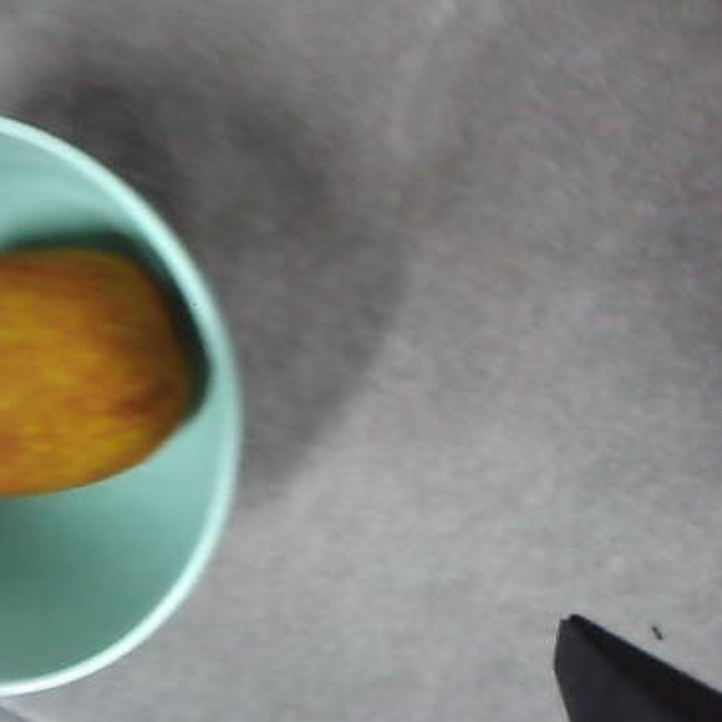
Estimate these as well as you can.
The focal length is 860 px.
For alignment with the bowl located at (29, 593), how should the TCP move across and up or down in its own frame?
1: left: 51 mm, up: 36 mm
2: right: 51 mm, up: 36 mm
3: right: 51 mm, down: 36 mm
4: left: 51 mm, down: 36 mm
4: left: 51 mm, down: 36 mm
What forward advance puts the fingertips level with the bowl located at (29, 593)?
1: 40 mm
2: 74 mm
2: 74 mm
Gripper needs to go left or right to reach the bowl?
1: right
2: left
2: left
